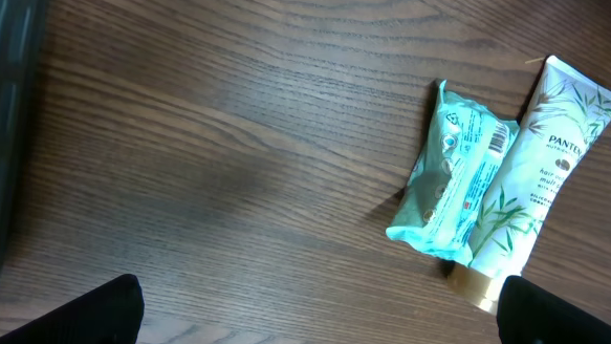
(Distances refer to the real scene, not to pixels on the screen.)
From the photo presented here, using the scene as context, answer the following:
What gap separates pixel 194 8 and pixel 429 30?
0.17 meters

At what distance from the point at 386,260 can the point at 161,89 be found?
0.21 metres

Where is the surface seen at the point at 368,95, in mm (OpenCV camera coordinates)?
(46, -56, 250)

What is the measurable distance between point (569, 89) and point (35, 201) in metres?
0.40

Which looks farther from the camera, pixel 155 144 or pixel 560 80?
pixel 560 80

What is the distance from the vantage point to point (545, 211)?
0.870ft

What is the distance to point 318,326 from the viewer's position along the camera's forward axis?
0.935 feet

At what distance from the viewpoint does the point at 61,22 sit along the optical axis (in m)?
0.20

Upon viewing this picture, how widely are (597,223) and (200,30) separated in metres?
0.40

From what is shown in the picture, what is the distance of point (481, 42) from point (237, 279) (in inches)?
10.36

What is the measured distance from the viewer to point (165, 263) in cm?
24.7

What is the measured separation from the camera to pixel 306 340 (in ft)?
0.94

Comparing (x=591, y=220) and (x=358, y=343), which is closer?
(x=358, y=343)

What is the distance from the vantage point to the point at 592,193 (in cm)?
31.8

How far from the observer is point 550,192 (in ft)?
0.87

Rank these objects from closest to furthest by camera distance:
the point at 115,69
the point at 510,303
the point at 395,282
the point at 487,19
the point at 510,303 → the point at 115,69 → the point at 487,19 → the point at 395,282

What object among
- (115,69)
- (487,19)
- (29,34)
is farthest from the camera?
(487,19)

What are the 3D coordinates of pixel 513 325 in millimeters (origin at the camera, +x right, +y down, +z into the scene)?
(50, 37, 80)

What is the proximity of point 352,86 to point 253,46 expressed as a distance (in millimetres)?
75

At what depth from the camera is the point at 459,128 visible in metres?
0.24

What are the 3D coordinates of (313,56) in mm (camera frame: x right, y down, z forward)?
(6, -80, 236)

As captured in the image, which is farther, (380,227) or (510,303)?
(380,227)

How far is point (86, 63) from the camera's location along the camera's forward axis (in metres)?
0.21
